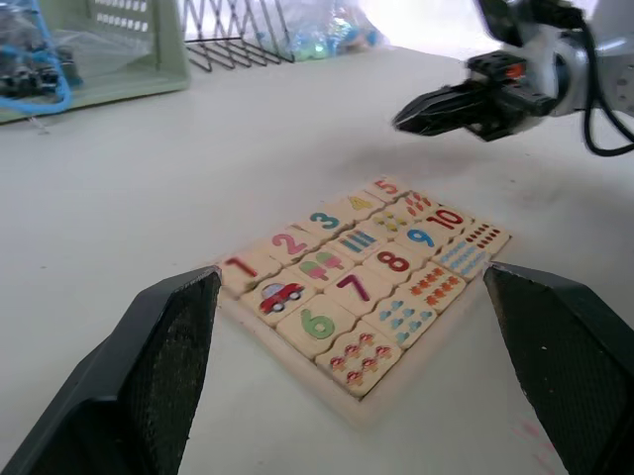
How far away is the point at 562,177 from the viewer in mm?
381

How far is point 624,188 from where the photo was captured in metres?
0.371

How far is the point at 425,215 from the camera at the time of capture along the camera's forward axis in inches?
11.52

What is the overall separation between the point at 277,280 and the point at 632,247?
26.9 cm

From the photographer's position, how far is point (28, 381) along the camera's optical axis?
161 mm

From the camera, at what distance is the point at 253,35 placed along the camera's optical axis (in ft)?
2.400

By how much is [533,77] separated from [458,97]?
5.6 centimetres

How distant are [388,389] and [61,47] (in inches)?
19.23

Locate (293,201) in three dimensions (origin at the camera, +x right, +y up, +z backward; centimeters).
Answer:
(-1.7, 2.6, -29.6)

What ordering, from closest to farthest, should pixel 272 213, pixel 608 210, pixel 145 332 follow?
pixel 145 332, pixel 272 213, pixel 608 210

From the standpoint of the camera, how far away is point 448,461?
15.3 cm

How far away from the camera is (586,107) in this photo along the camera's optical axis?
1.005 feet

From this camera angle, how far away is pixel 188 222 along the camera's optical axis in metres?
0.262

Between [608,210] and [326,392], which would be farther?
[608,210]

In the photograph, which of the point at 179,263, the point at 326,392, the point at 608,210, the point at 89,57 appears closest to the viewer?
the point at 326,392

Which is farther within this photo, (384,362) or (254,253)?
(254,253)

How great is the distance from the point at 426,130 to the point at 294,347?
0.201 meters

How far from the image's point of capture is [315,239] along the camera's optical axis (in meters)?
0.255

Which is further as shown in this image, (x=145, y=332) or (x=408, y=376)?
(x=408, y=376)

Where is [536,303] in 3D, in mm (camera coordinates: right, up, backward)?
(45, -14, -79)

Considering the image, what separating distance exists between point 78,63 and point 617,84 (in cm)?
53.7

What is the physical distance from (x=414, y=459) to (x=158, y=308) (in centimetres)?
13.1

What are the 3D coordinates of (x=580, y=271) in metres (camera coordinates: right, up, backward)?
(0.179, -0.024, -0.261)
